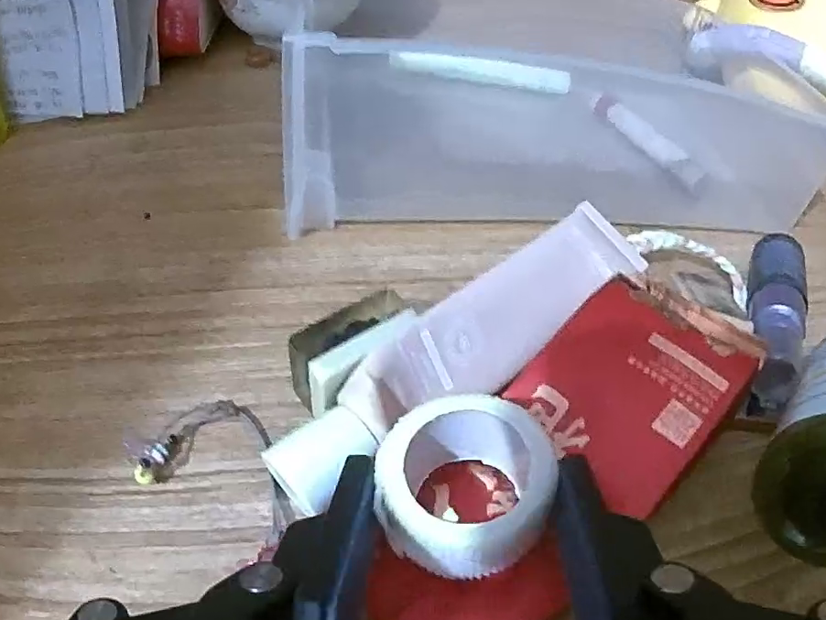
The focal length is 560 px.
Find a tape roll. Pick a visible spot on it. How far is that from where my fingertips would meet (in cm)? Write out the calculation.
Where the fingertips would meet: at (467, 476), depth ≈ 13.1 cm
Tape roll: at (492, 430), depth ≈ 12.4 cm
Forward = object depth - fingertip depth = 12.4 - 13.1 = -0.7 cm
Right of the fingertips ≈ 0.6 cm
Down from the fingertips ≈ -1.2 cm
Straight-line distance = √(forward² + right² + down²) = √((-0.7)² + 0.6² + (-1.2)²) = 1.5 cm
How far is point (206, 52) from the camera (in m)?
0.30
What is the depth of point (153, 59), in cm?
25.6
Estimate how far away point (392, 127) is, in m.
0.18
